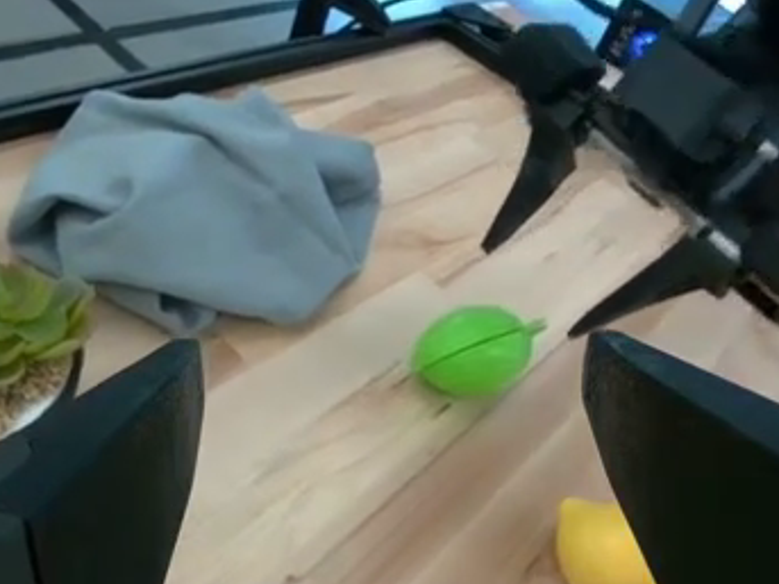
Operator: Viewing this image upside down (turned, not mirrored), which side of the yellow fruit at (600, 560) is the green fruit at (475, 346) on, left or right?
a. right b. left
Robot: a.
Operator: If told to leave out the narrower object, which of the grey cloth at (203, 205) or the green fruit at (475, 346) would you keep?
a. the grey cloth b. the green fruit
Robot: a.
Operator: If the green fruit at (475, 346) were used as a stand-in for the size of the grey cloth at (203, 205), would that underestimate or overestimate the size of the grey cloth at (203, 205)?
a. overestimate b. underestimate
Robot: b.
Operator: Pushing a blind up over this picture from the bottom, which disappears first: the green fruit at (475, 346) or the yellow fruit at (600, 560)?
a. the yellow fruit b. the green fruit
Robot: a.
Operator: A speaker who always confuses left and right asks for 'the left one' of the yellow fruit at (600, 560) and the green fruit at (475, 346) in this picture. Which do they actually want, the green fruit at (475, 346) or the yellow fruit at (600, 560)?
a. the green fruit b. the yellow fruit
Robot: b.
